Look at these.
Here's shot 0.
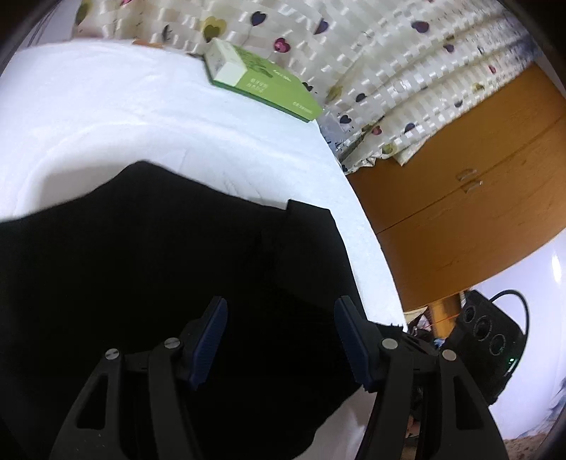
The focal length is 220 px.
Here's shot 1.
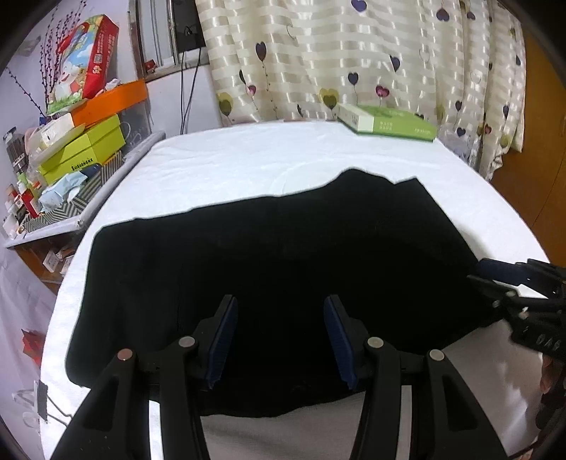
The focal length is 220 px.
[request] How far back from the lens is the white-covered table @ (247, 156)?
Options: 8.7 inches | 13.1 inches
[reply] 13.1 inches
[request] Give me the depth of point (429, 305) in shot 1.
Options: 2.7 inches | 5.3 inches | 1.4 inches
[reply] 5.3 inches
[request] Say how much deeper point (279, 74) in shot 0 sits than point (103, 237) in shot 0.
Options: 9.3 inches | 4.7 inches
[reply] 9.3 inches
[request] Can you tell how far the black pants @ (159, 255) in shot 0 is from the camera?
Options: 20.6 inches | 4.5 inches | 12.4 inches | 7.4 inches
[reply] 4.5 inches
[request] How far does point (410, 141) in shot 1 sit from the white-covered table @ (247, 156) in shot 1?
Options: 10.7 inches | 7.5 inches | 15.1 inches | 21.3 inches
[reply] 15.1 inches
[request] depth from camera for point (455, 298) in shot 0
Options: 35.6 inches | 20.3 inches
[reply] 35.6 inches
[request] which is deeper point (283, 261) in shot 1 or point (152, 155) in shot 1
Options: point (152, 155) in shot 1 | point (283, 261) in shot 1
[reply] point (152, 155) in shot 1
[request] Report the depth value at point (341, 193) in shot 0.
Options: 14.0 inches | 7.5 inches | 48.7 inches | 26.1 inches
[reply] 14.0 inches
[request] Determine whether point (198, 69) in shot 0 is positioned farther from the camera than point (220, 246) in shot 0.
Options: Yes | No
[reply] Yes
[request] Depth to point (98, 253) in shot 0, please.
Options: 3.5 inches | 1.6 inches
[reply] 3.5 inches
